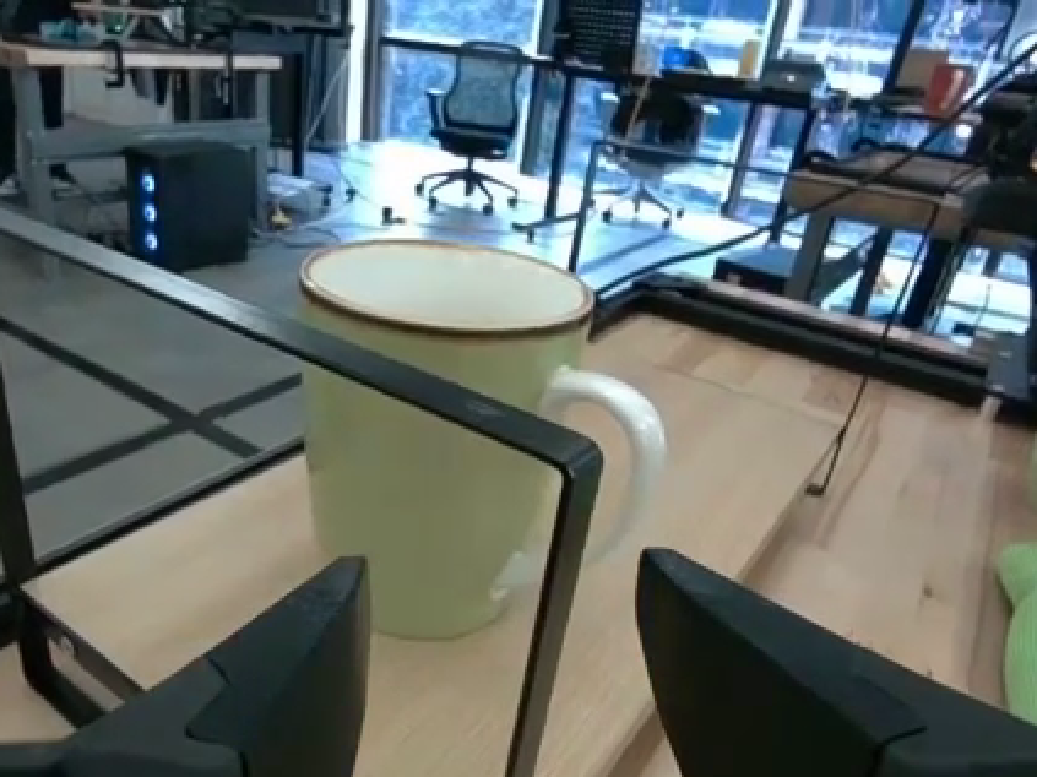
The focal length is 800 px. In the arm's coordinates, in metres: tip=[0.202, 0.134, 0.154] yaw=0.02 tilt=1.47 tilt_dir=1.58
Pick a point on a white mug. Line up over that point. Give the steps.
White mug: pixel (432, 442)
Spot straight below the gripper: below the image
Gap right in the image ~ -0.004 m
Gap up in the image ~ 0.126 m
Image right, in the arm's axes = (cos(yaw), sin(yaw)) = (cos(0.02), sin(0.02)) = (1.000, 0.020)
Image up, in the arm's axes = (-sin(yaw), cos(yaw)) = (-0.020, 1.000)
Move = gap right * image right + gap up * image up = -0.004 * (1.000, 0.020) + 0.126 * (-0.020, 1.000) = (-0.007, 0.126) m
Goal = tip + move = (0.202, 0.134) + (-0.007, 0.126) = (0.195, 0.260) m
Length of the move = sqrt((-0.007)**2 + 0.126**2) = 0.126 m
Lined up already (within 0.02 m)? 0.126 >= 0.02, so no
